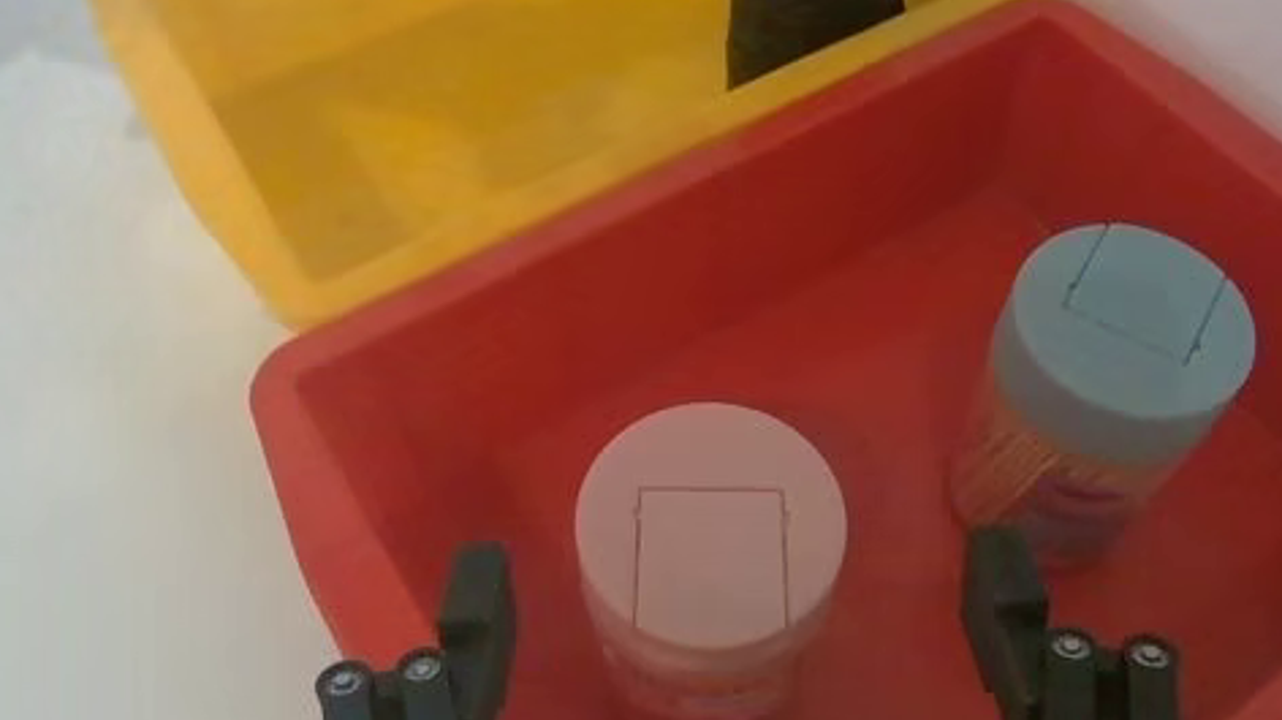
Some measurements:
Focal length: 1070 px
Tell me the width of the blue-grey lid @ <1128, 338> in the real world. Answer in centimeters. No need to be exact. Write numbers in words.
five centimetres

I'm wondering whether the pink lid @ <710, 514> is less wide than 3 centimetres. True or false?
false

